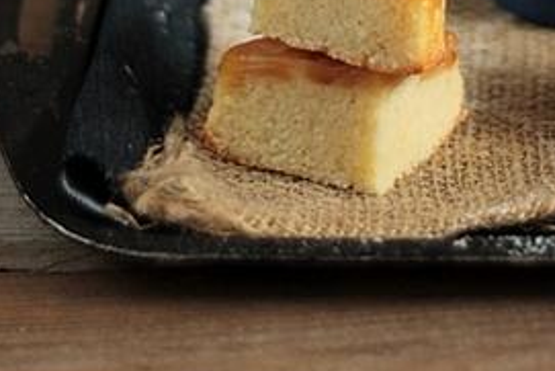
[request] Please tell me how long the square cake slice @ (330, 115) is. Give it in mm. A rough figure will do.
[reply] Probably 82 mm.
